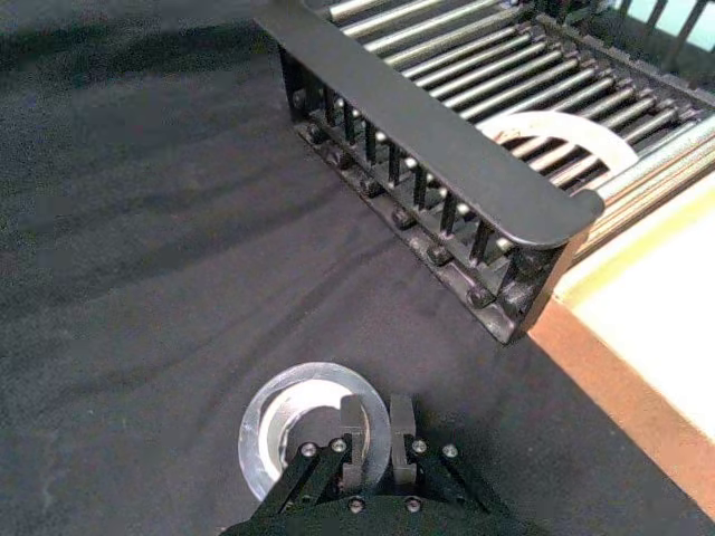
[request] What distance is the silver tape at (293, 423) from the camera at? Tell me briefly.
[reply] The depth is 7.3in.
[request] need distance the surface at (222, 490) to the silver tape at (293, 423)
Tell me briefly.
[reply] About 1.5in, straight-line.
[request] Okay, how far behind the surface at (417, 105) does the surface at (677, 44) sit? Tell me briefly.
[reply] The surface at (677, 44) sits 3.9in further back.
